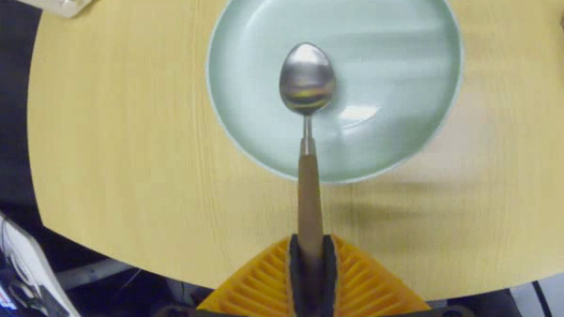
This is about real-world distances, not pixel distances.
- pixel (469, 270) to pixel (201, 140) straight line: 27.9 cm
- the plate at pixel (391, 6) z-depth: 20.1 cm
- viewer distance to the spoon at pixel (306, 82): 20.4 cm
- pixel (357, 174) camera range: 21.6 cm
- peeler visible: no
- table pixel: (137, 139)
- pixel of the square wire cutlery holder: not found
